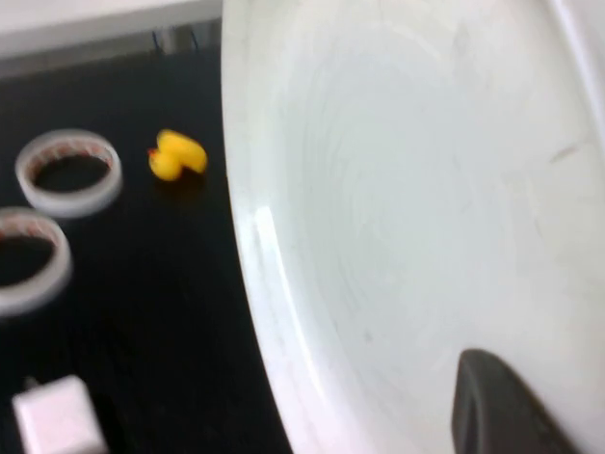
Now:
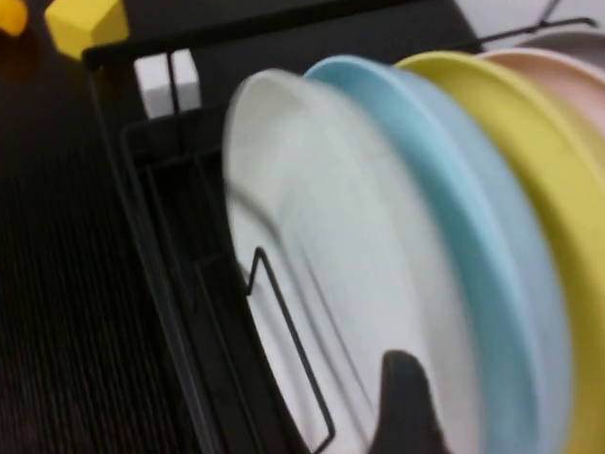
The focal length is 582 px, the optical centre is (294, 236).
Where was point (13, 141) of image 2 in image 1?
[217, 241]
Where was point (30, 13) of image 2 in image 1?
[204, 157]
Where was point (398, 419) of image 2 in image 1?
on the gripper
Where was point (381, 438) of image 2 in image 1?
on the gripper
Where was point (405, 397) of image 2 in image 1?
on the gripper
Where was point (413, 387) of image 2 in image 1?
on the gripper
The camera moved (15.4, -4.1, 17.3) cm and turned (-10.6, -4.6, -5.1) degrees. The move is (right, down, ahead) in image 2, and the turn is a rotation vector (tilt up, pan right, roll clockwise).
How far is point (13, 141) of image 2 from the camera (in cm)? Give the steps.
In image 1: (217, 241)
Lens distortion: small
Without the rotation = (217, 241) rotated by (10.6, 4.6, 5.1) degrees = (268, 128)
Disparity in x = 268 - 13 = 255 px
Pixels from centre = 268 - 294 = -26 px
Depth = (focal length * move right - pixels from centre * move ahead) / disparity = (582 * 15.4 - (-26) * 17.3) / 255 = (8962.8 - (-449.8)) / 255 = 9412.6 / 255 = 36.9 cm
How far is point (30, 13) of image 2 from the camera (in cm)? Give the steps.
In image 1: (204, 157)
Lens distortion: small
Without the rotation = (204, 157) rotated by (10.6, 4.6, 5.1) degrees = (261, 38)
Disparity in x = 261 - 30 = 231 px
Pixels from centre = 261 - 294 = -33 px
Depth = (focal length * move right - pixels from centre * move ahead) / disparity = (582 * 15.4 - (-33) * 17.3) / 231 = (8962.8 - (-570.9)) / 231 = 9533.7 / 231 = 41.3 cm
